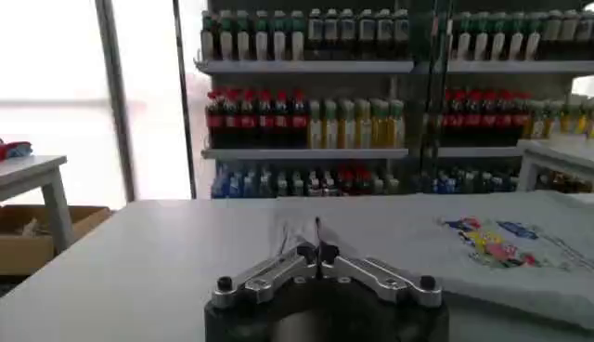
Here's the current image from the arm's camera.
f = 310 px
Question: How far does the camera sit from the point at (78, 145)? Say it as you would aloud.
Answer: six feet

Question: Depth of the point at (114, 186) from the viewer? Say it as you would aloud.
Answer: seven feet

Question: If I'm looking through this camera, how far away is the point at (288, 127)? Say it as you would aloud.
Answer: four feet

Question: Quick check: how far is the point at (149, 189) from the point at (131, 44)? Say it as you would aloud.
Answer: three feet

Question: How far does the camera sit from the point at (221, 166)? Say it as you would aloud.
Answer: five feet

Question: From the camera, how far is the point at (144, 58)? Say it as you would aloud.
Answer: six feet

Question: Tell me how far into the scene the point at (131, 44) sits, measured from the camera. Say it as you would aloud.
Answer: six feet

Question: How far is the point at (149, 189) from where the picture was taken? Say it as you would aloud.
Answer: seven feet

